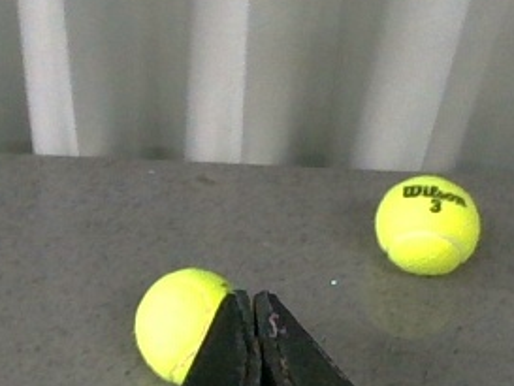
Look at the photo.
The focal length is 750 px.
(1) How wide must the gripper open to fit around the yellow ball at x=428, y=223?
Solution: 6.8 cm
